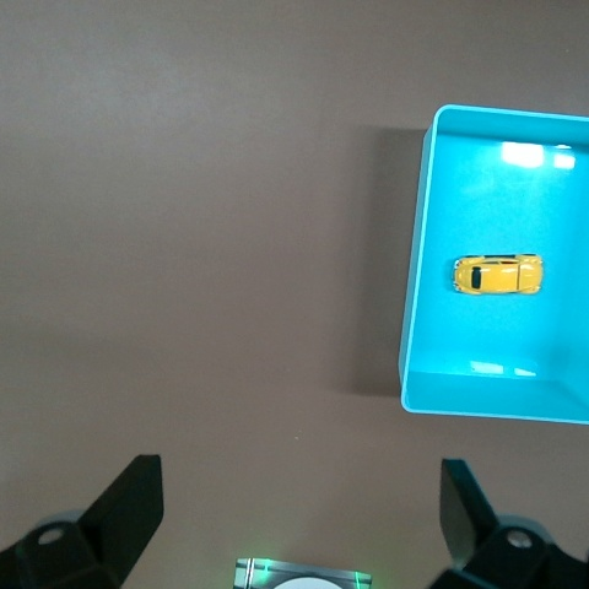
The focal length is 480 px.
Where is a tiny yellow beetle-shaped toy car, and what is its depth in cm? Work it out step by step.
Position in the image: (498, 274)
Edges: (454, 274), (541, 274)
Apparent size = 541 − 454 = 87 px
Physical size ≈ 10.3 cm
Depth = focal length × physical size ÷ apparent size = 480 × 10.3 ÷ 87 = 56.8 cm
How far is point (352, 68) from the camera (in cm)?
54.0
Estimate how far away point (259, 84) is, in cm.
54.4
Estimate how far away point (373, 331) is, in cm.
60.4
